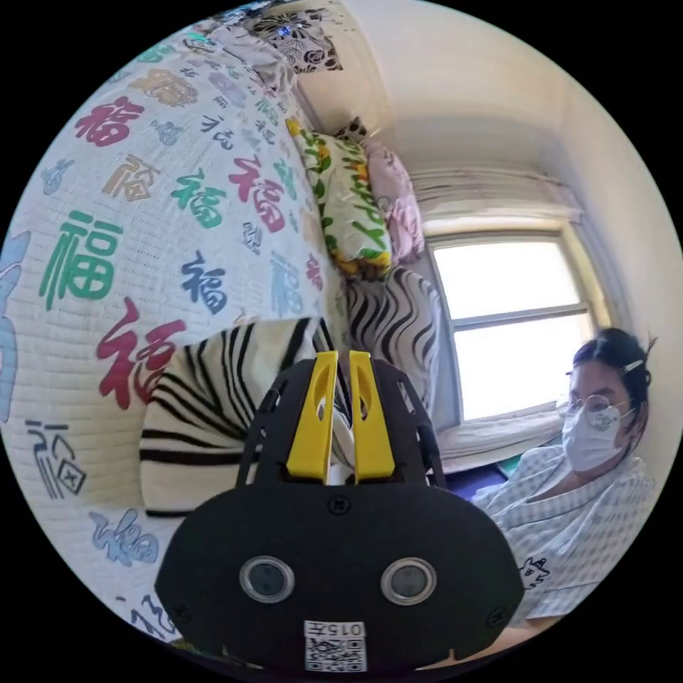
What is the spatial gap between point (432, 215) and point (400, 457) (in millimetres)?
1658

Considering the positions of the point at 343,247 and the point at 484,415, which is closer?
the point at 343,247

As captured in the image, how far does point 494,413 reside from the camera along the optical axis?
1.158 m

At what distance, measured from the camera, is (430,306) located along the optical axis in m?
0.884

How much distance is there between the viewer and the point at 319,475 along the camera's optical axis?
0.198 ft

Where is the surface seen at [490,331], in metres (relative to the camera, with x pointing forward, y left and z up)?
(1.190, -1.017, 0.124)

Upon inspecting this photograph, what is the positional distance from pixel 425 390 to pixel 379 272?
0.660 meters

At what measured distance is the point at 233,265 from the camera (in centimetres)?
28.9

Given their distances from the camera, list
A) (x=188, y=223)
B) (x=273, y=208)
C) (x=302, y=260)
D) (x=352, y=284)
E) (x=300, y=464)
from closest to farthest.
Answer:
(x=300, y=464)
(x=188, y=223)
(x=273, y=208)
(x=302, y=260)
(x=352, y=284)

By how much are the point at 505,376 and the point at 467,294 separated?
65.2 cm

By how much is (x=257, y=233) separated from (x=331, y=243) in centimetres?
49.2

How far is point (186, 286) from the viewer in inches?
8.01

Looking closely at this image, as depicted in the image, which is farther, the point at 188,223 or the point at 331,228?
the point at 331,228

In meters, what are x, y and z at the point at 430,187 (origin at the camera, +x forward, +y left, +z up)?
(1.155, -0.654, 1.245)

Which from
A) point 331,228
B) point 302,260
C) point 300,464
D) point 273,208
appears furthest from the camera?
point 331,228

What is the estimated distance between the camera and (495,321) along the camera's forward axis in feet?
3.790

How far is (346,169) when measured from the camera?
0.759 m

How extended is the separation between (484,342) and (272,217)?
56.30 inches

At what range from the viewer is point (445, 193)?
113.9 cm

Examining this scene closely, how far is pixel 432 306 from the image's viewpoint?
0.894 metres

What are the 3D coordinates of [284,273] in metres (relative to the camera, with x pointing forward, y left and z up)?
(0.450, 0.148, 0.183)

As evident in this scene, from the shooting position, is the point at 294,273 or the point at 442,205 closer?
the point at 294,273

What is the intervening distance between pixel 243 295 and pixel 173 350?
0.164 m
